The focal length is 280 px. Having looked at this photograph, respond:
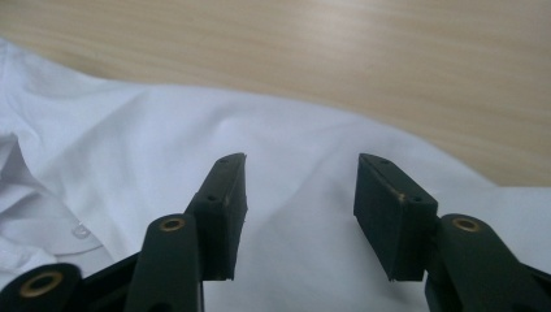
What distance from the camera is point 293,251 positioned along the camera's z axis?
166 mm

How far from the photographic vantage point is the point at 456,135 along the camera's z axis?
19.1 cm

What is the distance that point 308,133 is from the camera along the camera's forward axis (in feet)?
0.648

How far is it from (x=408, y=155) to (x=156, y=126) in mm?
171

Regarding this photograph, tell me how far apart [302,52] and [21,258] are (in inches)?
9.32

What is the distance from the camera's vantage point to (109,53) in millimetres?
240

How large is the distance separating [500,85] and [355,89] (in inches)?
4.20

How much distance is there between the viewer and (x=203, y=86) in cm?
21.9

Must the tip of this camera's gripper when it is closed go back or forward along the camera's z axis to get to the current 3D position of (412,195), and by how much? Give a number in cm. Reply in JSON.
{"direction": "back", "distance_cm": 3.9}

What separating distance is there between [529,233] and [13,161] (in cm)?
33.7

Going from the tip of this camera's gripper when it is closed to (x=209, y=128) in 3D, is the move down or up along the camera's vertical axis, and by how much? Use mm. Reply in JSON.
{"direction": "up", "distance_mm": 26}

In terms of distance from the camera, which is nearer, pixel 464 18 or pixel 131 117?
pixel 131 117

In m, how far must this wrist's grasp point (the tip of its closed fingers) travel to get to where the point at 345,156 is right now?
0.086

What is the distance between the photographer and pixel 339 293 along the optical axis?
0.511ft

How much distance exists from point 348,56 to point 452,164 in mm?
111

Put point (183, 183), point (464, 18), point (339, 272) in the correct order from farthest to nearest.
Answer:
1. point (464, 18)
2. point (183, 183)
3. point (339, 272)

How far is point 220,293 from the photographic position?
0.157 m

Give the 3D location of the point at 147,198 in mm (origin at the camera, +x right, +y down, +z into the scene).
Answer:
(-81, 27, 179)

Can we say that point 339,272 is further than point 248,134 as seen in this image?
No

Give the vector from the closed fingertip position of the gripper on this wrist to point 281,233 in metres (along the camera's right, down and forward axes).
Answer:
(-0.005, 0.040, 0.058)

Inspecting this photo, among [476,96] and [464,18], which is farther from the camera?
[464,18]

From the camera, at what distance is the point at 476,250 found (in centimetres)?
5.9

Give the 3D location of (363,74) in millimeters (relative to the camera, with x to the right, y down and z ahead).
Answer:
(68, -63, 217)

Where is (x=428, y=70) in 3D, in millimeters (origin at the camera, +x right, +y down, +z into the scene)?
(117, -65, 215)

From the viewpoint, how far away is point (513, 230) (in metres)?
0.164

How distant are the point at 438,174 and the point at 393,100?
0.200ft

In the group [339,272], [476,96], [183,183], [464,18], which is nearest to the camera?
[339,272]
